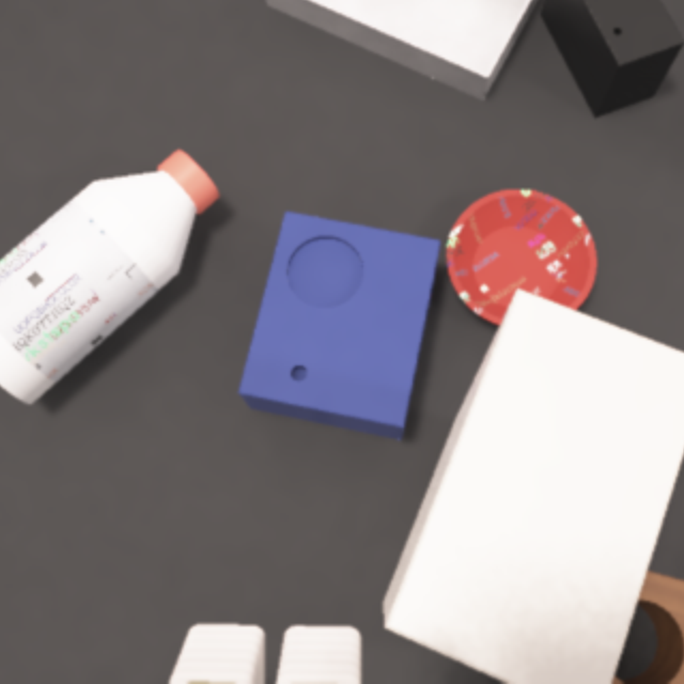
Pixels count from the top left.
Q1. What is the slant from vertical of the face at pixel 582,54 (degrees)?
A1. 0

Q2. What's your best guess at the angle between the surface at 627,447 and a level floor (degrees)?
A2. 0

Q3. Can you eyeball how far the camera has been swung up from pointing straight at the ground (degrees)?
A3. 15

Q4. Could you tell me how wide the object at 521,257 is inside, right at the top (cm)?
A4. 6.7

